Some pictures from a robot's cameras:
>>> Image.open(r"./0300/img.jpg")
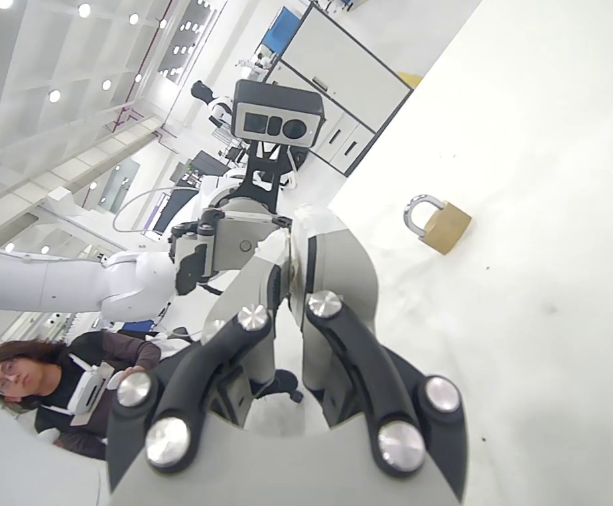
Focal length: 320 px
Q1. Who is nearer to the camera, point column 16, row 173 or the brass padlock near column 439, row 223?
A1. The brass padlock near column 439, row 223

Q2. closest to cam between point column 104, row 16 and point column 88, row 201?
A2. Point column 104, row 16

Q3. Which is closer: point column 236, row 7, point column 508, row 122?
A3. Point column 508, row 122

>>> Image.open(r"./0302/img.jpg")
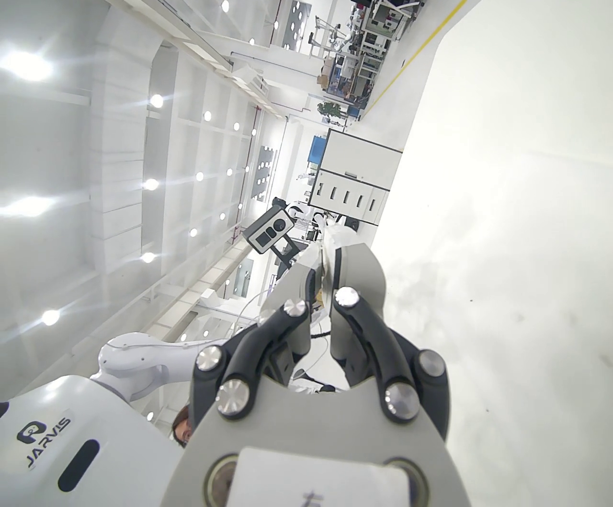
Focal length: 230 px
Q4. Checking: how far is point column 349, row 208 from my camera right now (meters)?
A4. 1.94m

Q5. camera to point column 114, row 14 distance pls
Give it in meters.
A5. 2.18m

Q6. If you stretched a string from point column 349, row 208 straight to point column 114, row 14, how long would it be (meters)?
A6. 3.30m

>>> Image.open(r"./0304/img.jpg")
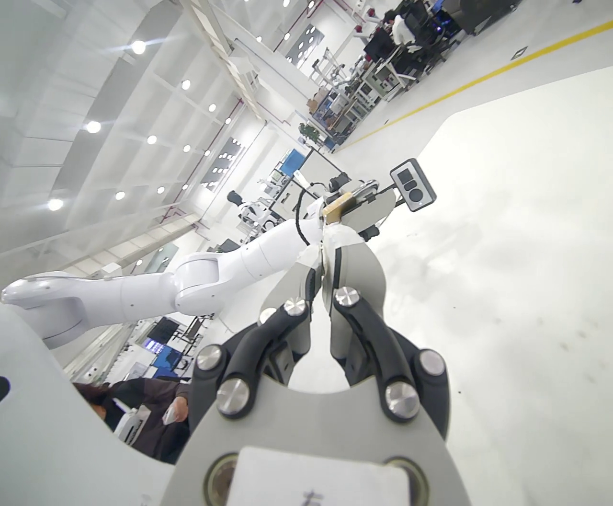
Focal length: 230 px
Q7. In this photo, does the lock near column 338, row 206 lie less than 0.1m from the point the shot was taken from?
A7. No

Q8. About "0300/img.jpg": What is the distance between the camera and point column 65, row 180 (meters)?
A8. 4.31m

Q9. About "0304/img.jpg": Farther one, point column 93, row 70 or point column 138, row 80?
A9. Point column 138, row 80

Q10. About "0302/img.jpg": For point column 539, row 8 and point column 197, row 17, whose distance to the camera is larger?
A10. Point column 197, row 17

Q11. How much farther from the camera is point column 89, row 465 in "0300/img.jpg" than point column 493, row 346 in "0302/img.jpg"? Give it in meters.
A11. 0.21m

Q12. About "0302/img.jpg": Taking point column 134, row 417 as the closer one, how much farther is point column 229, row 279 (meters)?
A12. 5.49m

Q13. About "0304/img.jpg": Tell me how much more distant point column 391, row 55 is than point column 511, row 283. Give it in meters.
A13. 3.09m

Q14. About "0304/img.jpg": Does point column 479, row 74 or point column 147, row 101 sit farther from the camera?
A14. Point column 147, row 101

